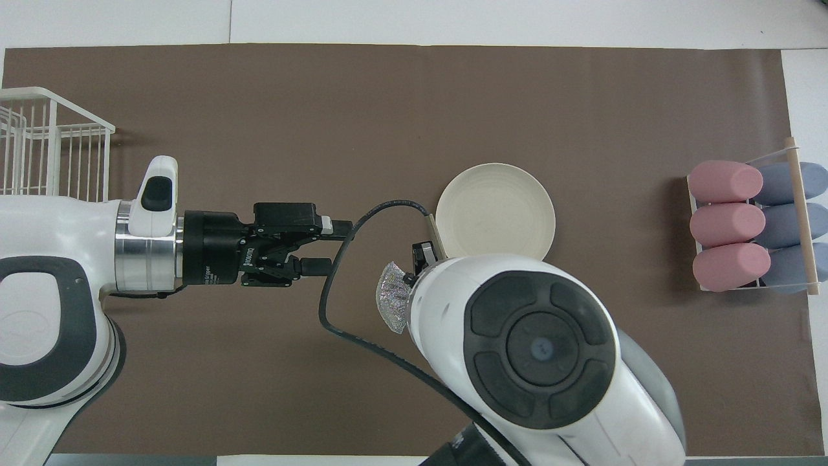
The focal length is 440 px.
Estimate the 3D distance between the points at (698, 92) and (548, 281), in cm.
90.2
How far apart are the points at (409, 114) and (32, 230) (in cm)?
64.9
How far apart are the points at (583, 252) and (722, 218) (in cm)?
22.9
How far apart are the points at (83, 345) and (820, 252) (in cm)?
95.6
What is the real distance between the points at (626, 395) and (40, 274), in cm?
41.8
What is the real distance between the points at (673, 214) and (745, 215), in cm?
15.8
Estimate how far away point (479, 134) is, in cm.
88.2
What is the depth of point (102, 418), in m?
0.81
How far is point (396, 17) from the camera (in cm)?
91.2
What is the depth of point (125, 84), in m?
0.89
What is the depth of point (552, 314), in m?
0.20
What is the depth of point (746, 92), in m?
0.89
